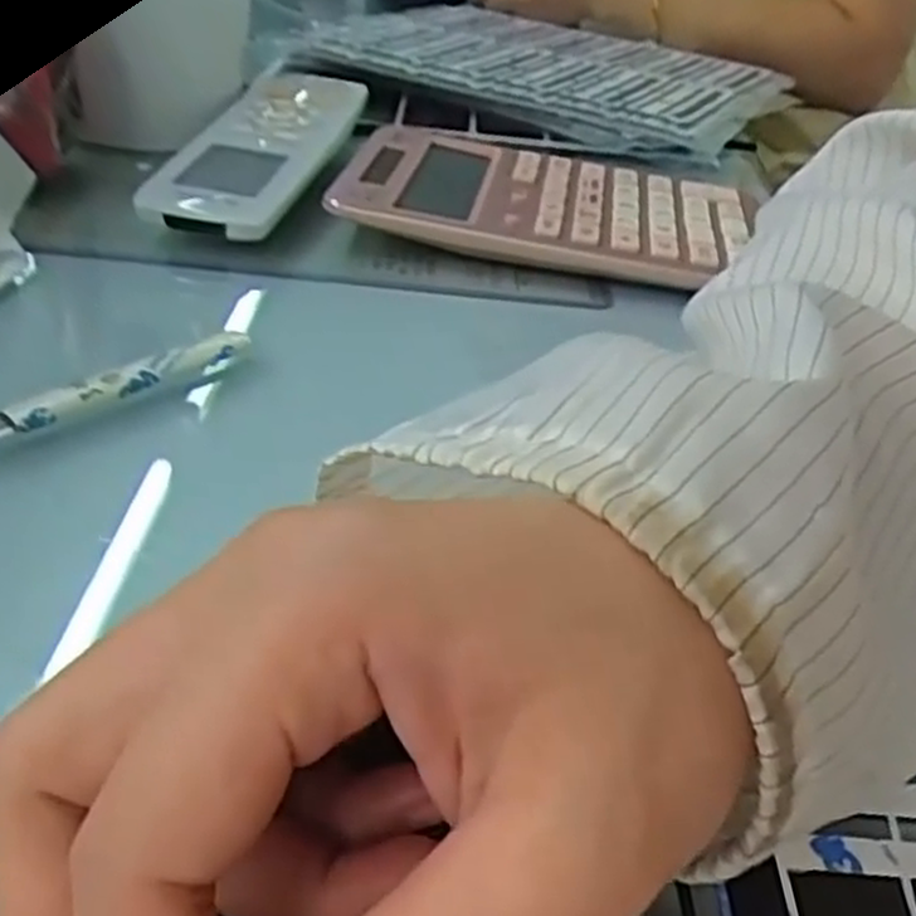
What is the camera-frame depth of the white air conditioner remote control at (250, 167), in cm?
41.3
